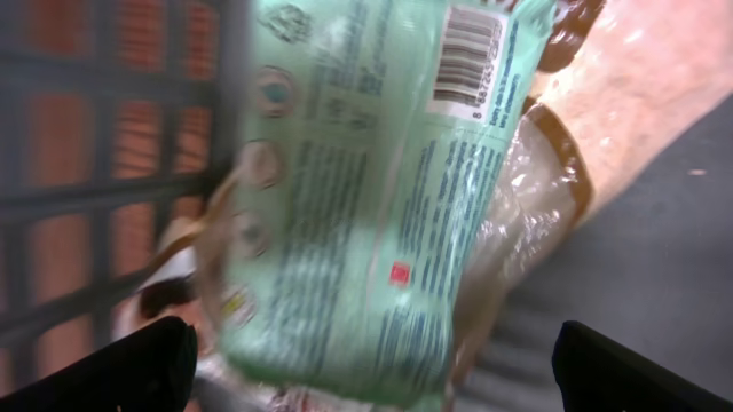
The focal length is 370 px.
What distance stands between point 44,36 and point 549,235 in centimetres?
15.8

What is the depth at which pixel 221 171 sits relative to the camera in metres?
0.165

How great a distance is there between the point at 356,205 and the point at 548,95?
2.62 inches

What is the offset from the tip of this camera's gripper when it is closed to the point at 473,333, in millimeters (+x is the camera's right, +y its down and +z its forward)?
(41, 14, 46)

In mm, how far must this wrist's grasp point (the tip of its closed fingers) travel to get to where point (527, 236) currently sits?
64

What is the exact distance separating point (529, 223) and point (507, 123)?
0.035m

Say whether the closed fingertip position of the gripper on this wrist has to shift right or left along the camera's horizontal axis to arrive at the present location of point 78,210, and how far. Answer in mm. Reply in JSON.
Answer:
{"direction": "left", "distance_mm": 90}

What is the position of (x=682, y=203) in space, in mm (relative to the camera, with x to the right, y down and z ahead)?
(101, -1, 118)

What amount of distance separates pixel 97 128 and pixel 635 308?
0.620ft

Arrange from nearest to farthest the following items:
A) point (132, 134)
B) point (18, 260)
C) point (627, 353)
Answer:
point (627, 353) < point (18, 260) < point (132, 134)

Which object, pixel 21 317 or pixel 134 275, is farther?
pixel 134 275

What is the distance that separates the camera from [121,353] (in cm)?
7.2

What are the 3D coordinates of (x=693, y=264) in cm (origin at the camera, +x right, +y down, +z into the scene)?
(10.7, 1.9, 12.1)

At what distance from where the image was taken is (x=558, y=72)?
4.30 inches

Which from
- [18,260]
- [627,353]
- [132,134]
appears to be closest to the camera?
[627,353]

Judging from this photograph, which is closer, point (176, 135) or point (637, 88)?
point (637, 88)

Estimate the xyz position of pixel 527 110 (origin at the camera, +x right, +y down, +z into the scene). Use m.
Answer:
(0.048, -0.029, 0.112)

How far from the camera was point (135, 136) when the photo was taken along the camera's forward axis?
0.126 meters

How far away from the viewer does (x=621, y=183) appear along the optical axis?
0.120 meters

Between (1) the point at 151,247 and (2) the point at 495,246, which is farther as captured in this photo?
(1) the point at 151,247

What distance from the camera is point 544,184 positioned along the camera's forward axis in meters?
0.117

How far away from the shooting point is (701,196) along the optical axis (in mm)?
116

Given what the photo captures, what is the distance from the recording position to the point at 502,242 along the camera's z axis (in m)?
0.121

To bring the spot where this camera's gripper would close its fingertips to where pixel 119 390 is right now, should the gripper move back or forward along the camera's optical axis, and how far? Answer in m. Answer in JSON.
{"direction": "back", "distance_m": 0.024}

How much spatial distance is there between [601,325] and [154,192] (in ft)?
0.567

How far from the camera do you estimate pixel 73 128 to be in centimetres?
10.9

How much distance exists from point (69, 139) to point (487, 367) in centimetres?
17.0
